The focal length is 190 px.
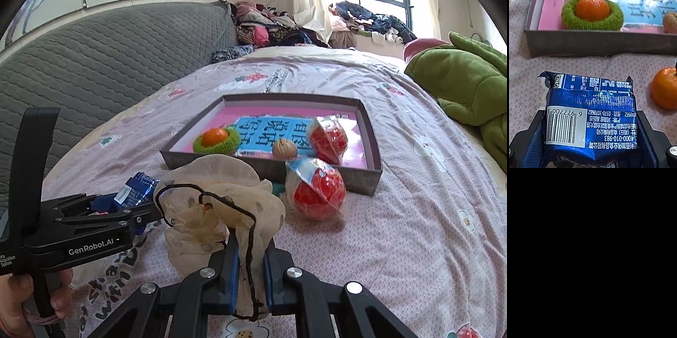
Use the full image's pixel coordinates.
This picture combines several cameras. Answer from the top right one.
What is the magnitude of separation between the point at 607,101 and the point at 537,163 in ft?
0.172

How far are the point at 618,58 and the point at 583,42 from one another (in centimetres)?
4.1

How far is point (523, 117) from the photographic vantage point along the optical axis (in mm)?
151

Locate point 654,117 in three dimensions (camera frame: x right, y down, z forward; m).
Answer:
(0.053, 0.030, 0.157)

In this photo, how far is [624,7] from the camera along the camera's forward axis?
9.99 inches

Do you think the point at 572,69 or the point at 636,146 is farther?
the point at 572,69

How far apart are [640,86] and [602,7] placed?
3.95 inches

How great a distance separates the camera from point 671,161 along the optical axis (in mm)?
75

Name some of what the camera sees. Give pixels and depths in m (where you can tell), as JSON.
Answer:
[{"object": "loose tangerine", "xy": [671, 89], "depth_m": 0.151}, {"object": "walnut", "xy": [674, 22], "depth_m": 0.209}, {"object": "grey tray", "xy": [610, 44], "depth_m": 0.190}, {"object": "blue snack packet", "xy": [592, 118], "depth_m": 0.101}, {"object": "green knitted ring", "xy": [592, 24]}]

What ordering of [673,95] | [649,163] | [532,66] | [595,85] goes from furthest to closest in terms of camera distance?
[532,66]
[673,95]
[595,85]
[649,163]

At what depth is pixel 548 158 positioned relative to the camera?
0.097m

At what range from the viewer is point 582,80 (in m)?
0.112

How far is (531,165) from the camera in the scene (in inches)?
3.24

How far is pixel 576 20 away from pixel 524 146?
0.508 ft

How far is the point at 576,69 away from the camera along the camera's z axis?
187 mm

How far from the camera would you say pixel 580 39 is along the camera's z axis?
0.181 meters

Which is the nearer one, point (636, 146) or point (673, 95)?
point (636, 146)

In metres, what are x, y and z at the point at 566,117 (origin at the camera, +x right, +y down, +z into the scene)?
(-0.015, 0.018, 0.100)
